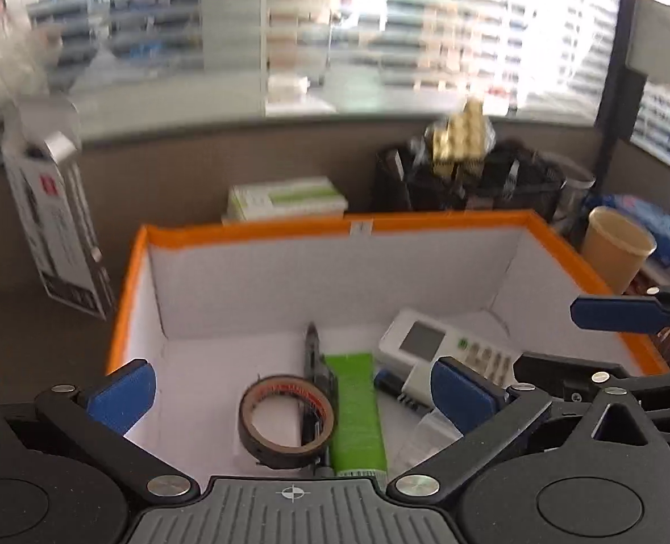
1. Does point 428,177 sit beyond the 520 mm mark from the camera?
No
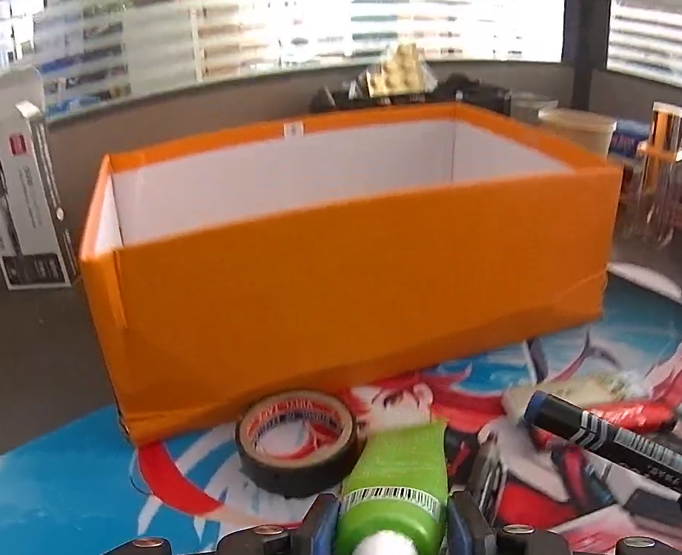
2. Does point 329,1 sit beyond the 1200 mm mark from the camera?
No
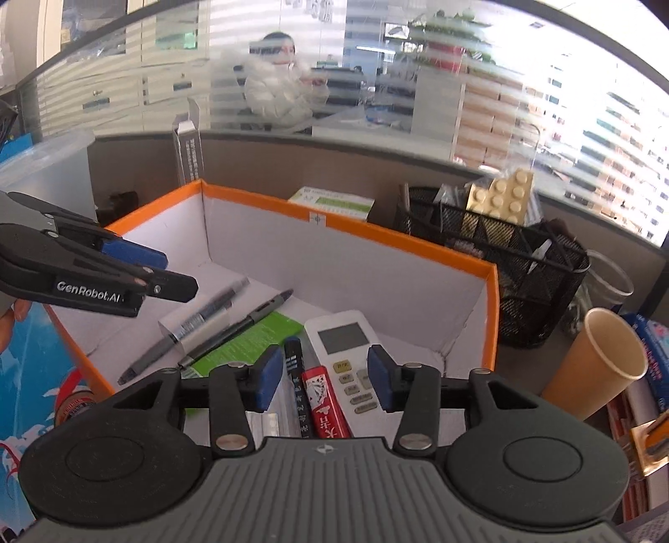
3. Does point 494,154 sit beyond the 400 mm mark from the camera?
No
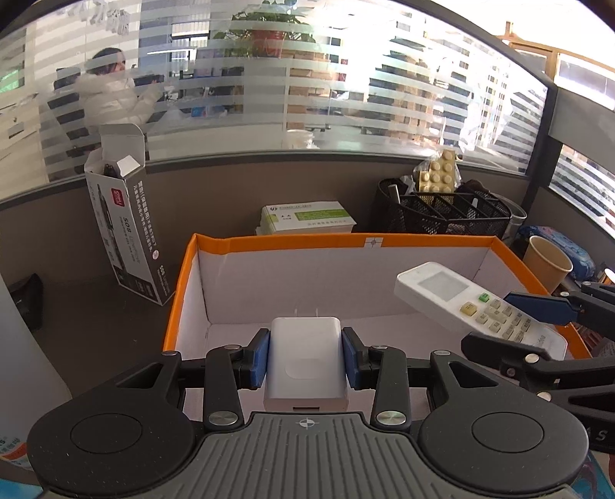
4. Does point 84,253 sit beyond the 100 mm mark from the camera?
Yes
